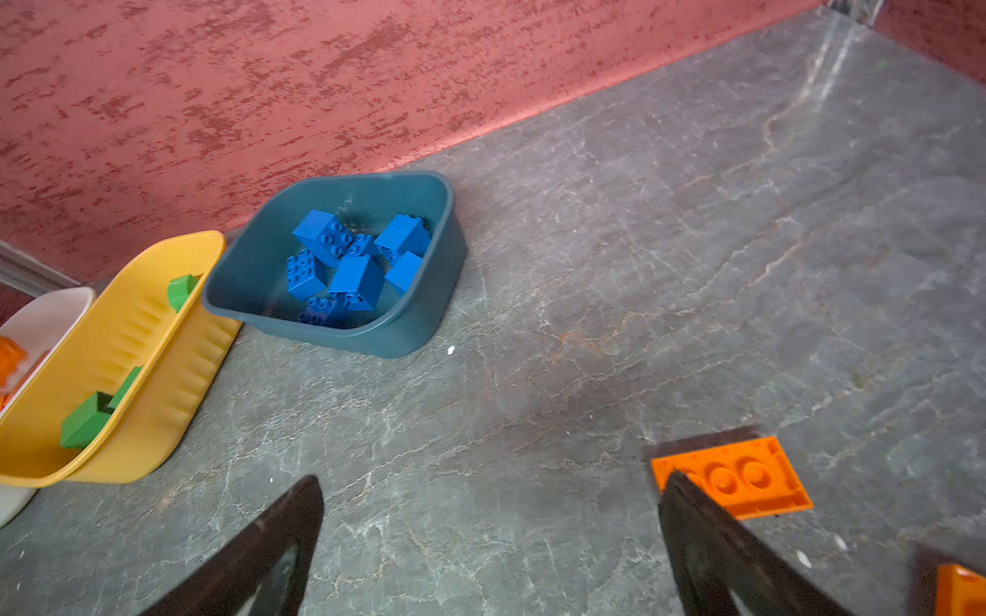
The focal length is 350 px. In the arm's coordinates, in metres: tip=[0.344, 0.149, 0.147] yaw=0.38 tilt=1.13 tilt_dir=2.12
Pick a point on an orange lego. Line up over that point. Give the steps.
Orange lego: at (744, 473)
Where the gripper would land: (565, 533)
Offset right in the picture ≈ 0.097 m
Offset up in the picture ≈ 0.020 m
Picture right, in the arm's axes = (cos(yaw), sin(yaw)) = (cos(0.38), sin(0.38)) = (0.929, 0.371)
Picture up, in the arm's axes = (-sin(yaw), cos(yaw)) = (-0.371, 0.929)
Move = offset right × picture right + offset up × picture up = 0.097 × (0.929, 0.371) + 0.020 × (-0.371, 0.929) = (0.083, 0.055) m
Goal = tip + move = (0.344, 0.149) + (0.083, 0.055) = (0.427, 0.204) m
Length of the move = √(0.083² + 0.055²) = 0.100 m
Lined up before moving (within 0.02 m)? 0.100 ≥ 0.02, so no
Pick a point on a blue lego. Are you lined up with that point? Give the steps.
Blue lego: at (357, 281)
Where the gripper would land: (565, 533)
Offset right in the picture ≈ -0.157 m
Offset up in the picture ≈ 0.187 m
Picture right, in the arm's axes = (cos(yaw), sin(yaw)) = (cos(0.38), sin(0.38)) = (0.929, 0.371)
Picture up, in the arm's axes = (-sin(yaw), cos(yaw)) = (-0.371, 0.929)
Move = offset right × picture right + offset up × picture up = -0.157 × (0.929, 0.371) + 0.187 × (-0.371, 0.929) = (-0.215, 0.115) m
Goal = tip + move = (0.344, 0.149) + (-0.215, 0.115) = (0.129, 0.264) m
Length of the move = √((-0.215)² + 0.115²) = 0.244 m
Lined up (within 0.02 m)? 0.244 ≥ 0.02, so no
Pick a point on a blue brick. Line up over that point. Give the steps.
Blue brick: at (402, 272)
Where the gripper would land: (565, 533)
Offset right in the picture ≈ -0.110 m
Offset up in the picture ≈ 0.183 m
Picture right, in the arm's axes = (cos(yaw), sin(yaw)) = (cos(0.38), sin(0.38)) = (0.929, 0.371)
Picture up, in the arm's axes = (-sin(yaw), cos(yaw)) = (-0.371, 0.929)
Move = offset right × picture right + offset up × picture up = -0.110 × (0.929, 0.371) + 0.183 × (-0.371, 0.929) = (-0.170, 0.129) m
Goal = tip + move = (0.344, 0.149) + (-0.170, 0.129) = (0.174, 0.278) m
Length of the move = √((-0.170)² + 0.129²) = 0.213 m
Lined up before moving (within 0.02 m)? 0.213 ≥ 0.02, so no
